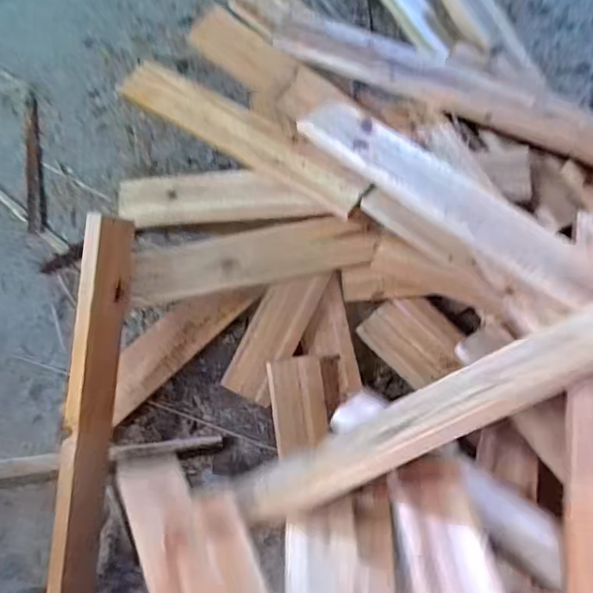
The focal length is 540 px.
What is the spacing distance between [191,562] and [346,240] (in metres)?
0.384

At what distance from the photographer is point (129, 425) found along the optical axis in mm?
669

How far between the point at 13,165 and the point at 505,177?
0.619m

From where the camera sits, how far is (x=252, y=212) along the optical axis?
68.8 centimetres

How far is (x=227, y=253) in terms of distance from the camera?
64.4 cm

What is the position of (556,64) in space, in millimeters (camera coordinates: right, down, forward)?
(375, -335, 779)

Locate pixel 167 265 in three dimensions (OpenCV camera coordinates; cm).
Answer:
(-14.8, -3.5, 62.2)

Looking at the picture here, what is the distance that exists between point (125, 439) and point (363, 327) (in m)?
0.329

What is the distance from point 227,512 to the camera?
490 mm

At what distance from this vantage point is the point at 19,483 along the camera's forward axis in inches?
25.70

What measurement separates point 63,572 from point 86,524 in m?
0.050

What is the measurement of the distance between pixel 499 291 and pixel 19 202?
0.598 metres

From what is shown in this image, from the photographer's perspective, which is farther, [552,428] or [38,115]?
[38,115]

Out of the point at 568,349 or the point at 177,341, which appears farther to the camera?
the point at 177,341

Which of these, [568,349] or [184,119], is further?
[184,119]

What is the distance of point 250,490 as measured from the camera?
1.725 feet

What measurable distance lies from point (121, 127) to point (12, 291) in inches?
10.19

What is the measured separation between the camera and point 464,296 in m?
0.615

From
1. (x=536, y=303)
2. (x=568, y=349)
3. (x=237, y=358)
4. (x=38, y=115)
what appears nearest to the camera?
(x=568, y=349)

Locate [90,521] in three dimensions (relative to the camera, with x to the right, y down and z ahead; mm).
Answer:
(-228, 248, 595)

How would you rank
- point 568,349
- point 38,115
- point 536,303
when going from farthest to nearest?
1. point 38,115
2. point 536,303
3. point 568,349

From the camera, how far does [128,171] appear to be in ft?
2.366

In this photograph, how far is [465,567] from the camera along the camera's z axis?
15.86 inches
